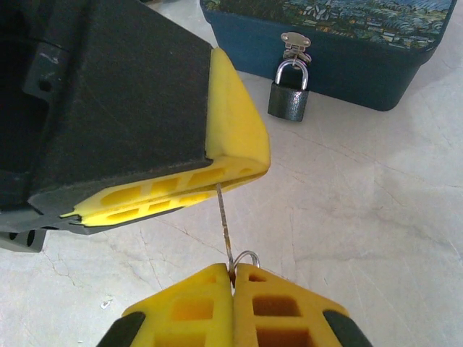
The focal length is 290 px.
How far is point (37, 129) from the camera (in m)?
0.064
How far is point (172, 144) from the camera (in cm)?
6.3
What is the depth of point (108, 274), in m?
0.251
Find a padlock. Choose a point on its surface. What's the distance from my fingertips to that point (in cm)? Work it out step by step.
Where the fingertips would meet: at (232, 281), depth: about 9.3 cm
Padlock: at (288, 101), depth: about 23.9 cm
Forward = object depth - fingertip depth = 23.9 - 9.3 = 14.6 cm
Right of the fingertips: about 4.9 cm
Down from the fingertips: about -9.6 cm
Total distance = sqrt(forward^2 + right^2 + down^2) = sqrt(14.6^2 + 4.9^2 + (-9.6)^2) = 18.1 cm
